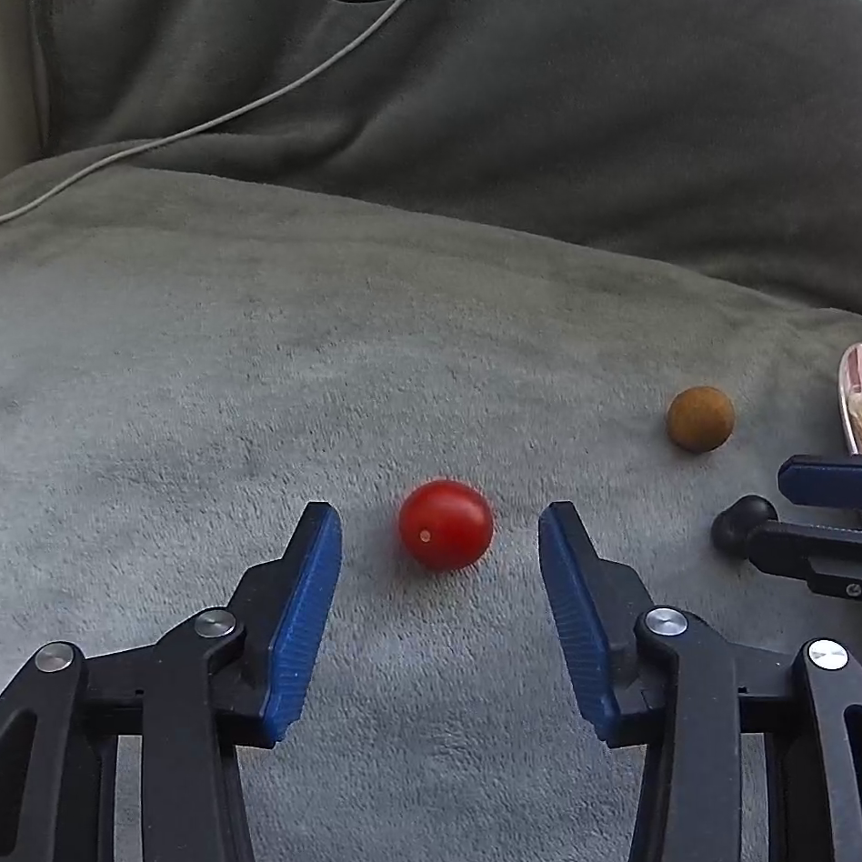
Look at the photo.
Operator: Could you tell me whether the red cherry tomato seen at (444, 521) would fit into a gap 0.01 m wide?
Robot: no
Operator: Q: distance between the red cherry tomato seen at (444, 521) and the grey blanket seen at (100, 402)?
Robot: around 0.111 m
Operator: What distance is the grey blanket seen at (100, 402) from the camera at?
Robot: around 0.151 m
